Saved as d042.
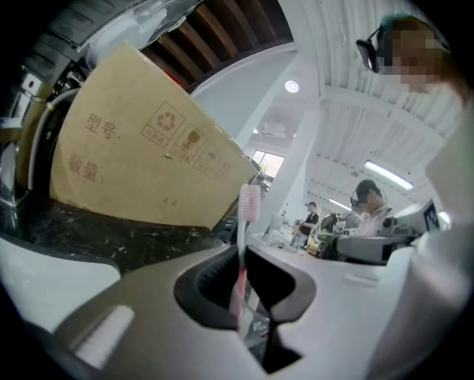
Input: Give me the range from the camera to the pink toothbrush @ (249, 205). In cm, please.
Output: 10.5 cm.
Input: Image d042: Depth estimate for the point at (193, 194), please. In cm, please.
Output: 28.5 cm, roughly.
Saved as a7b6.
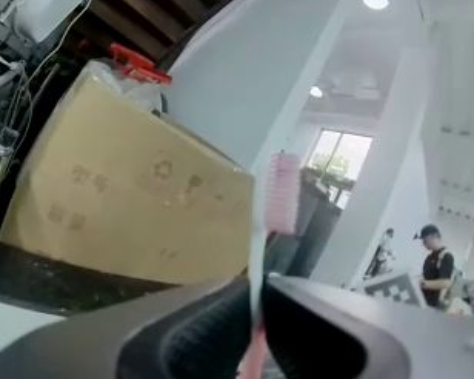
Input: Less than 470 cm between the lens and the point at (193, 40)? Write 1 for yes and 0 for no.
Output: 1
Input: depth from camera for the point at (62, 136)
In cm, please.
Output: Roughly 28.0 cm.
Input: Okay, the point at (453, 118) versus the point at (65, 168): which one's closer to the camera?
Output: The nearer one is the point at (65, 168).
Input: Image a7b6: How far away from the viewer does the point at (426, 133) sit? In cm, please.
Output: That's 246.6 cm.
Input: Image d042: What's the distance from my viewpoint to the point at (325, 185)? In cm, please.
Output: The camera is 344.5 cm from the point at (325, 185).
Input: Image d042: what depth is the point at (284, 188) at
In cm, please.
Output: About 126.1 cm from the camera.
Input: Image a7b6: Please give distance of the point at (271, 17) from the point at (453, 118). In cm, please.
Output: Roughly 250.8 cm.
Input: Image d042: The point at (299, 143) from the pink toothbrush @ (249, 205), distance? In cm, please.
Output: Just about 158.7 cm.
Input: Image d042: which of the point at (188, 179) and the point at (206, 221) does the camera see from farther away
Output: That's the point at (206, 221).
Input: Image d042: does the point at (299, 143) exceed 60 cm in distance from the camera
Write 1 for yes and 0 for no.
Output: 1
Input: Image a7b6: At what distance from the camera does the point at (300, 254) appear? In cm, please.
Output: It's about 142.2 cm away.
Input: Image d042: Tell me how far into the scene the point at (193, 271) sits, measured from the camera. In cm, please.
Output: That's 6.0 cm.
